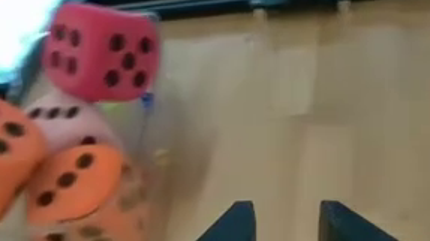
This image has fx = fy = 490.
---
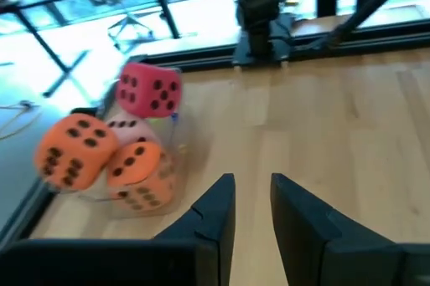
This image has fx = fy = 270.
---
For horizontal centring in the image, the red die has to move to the right.
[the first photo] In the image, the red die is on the left.
